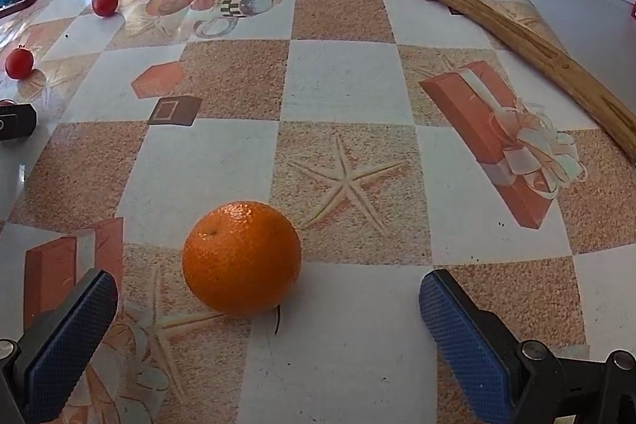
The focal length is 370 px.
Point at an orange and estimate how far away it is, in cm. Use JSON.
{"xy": [241, 257], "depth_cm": 9.5}
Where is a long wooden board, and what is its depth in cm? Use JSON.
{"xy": [497, 21], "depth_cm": 18.4}
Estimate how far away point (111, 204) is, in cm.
14.5
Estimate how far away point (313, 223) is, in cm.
13.2
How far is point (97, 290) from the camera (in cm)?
9.5
